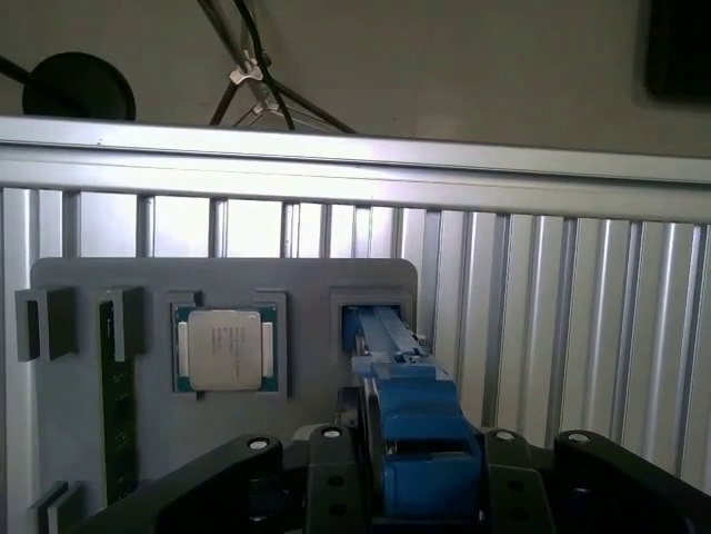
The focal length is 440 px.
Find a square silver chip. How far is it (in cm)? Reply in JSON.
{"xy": [223, 336], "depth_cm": 22.8}
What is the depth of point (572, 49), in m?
1.080
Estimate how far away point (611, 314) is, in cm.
26.5
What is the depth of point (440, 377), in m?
0.117
